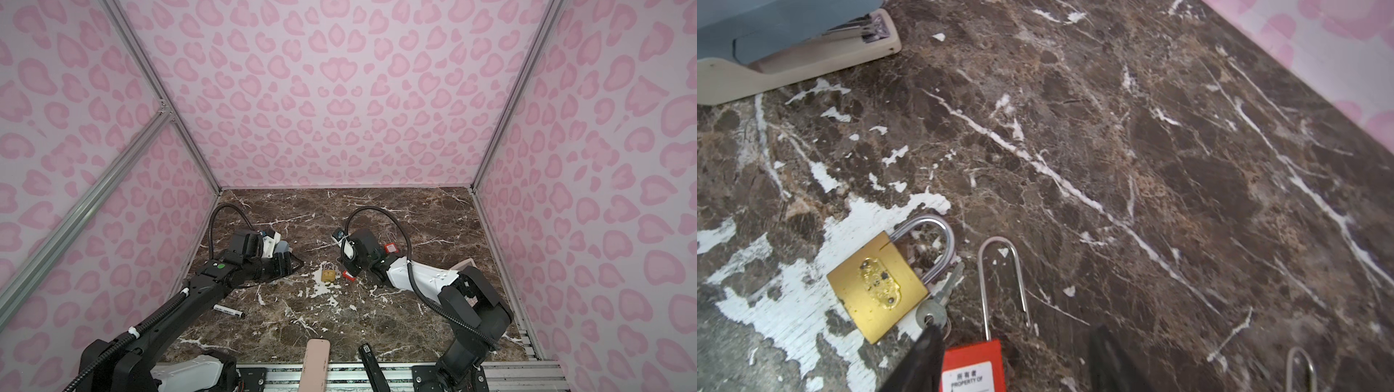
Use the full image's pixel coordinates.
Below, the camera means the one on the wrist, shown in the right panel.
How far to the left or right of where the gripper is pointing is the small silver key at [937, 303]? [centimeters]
Close to 4.6 centimeters to the left.
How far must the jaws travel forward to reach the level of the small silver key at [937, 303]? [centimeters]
About 6.5 centimeters.
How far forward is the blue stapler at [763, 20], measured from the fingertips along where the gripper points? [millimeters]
Approximately 141 millimeters.
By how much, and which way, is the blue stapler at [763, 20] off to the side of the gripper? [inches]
Something like 6.1 inches to the left.
